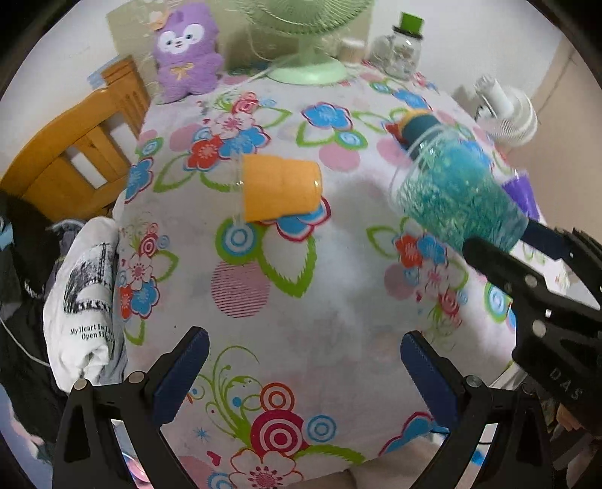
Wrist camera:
So is pixel (143,148) further from the camera than 0.15 metres, would you say? Return a boolean.
True
So is pixel (397,392) further from the camera than 0.07 metres, would you say? Return a boolean.
True
So is pixel (412,351) further from the camera than 0.2 metres, would you say? Return a boolean.
False
So is pixel (196,337) further from the camera than 0.049 metres, would you say? Return a boolean.
True
So is pixel (318,368) further from the camera than 0.079 metres, would you say? Return a boolean.
True
So is pixel (174,301) further from the camera than 0.4 metres, would you say? Return a boolean.
False
